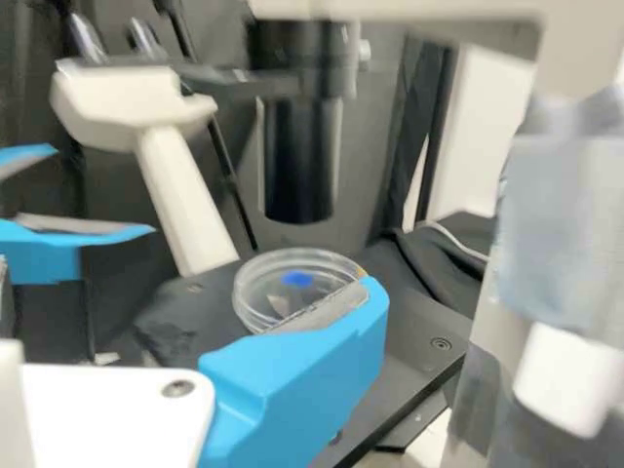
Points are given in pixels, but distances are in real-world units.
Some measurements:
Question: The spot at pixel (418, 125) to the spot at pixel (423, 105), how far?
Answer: 4.3 centimetres

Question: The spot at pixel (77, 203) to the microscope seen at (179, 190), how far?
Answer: 51.2 centimetres

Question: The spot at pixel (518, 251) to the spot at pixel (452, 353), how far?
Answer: 15.8 centimetres

